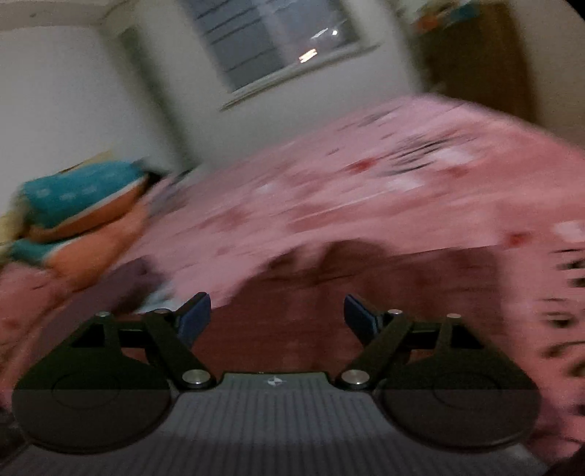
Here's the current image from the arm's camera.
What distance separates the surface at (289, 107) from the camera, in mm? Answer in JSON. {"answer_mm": 2232}
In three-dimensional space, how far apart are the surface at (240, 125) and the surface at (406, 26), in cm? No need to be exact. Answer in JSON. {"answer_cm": 177}
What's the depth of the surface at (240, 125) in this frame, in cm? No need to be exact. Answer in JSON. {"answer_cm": 238}
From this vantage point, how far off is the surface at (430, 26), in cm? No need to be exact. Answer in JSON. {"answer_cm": 126}
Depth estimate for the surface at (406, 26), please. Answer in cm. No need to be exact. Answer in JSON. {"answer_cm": 159}
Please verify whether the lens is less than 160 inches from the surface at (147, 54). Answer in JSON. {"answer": true}
